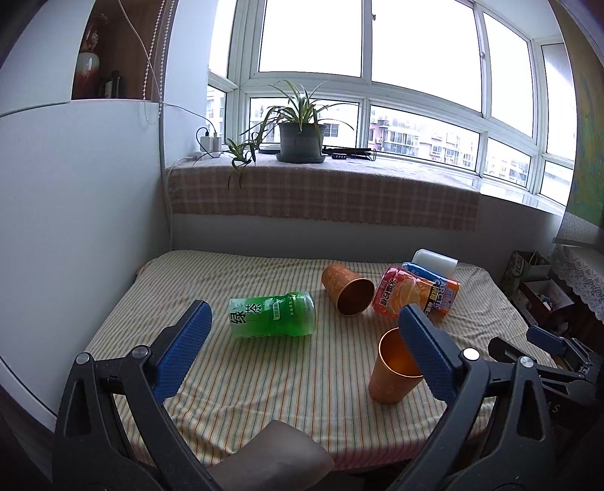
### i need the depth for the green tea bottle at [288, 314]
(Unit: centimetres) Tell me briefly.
Approximately 29.6 centimetres.

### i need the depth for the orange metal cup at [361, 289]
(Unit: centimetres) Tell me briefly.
Approximately 38.0 centimetres.

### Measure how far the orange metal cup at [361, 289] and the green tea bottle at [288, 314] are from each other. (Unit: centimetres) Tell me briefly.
About 14.7 centimetres apart.

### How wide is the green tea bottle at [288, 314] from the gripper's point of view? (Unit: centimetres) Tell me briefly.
Just about 5.4 centimetres.

